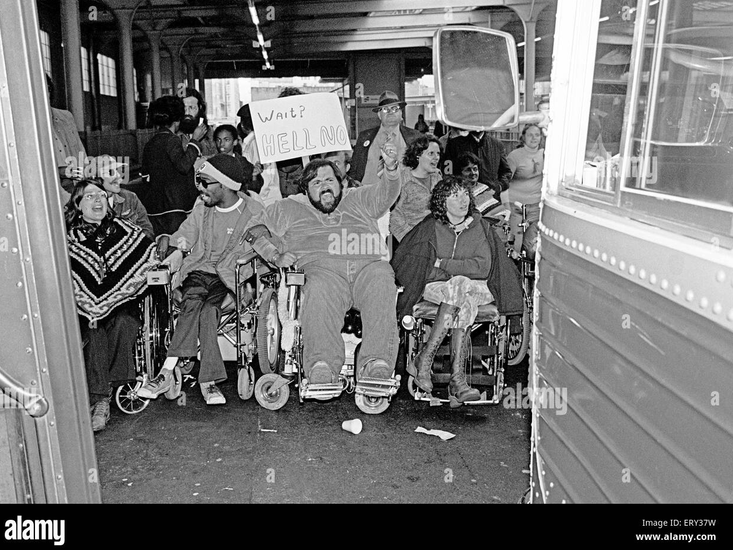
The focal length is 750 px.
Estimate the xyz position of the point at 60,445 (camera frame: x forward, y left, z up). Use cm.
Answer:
(192, 79, -44)

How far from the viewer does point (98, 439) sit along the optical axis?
4314mm

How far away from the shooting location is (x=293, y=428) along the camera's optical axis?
14.8 feet

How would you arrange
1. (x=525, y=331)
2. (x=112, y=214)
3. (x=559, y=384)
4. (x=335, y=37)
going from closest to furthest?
1. (x=559, y=384)
2. (x=112, y=214)
3. (x=525, y=331)
4. (x=335, y=37)

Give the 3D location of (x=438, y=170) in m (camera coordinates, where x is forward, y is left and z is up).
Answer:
(5.71, -0.55, 0.79)

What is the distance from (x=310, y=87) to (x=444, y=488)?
26.4 meters

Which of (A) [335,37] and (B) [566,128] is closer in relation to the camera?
(B) [566,128]

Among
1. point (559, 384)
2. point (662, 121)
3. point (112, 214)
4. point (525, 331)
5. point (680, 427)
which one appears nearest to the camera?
point (680, 427)

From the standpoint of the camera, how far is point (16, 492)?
1868mm

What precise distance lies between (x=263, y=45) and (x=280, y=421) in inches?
720

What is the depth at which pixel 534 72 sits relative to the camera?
1278cm

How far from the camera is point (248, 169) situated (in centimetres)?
541

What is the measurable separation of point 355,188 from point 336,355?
1.17 meters

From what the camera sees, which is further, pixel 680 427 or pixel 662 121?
pixel 662 121

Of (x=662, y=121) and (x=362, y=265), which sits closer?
(x=662, y=121)

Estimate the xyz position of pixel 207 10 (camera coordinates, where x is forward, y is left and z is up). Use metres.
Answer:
(16.95, 3.62, 5.99)

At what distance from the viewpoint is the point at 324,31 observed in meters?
18.2

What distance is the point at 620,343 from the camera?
1522 millimetres

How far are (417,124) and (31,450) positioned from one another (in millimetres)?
14127

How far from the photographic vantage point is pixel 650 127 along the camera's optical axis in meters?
1.61

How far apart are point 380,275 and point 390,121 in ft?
6.99

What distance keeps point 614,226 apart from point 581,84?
575 mm
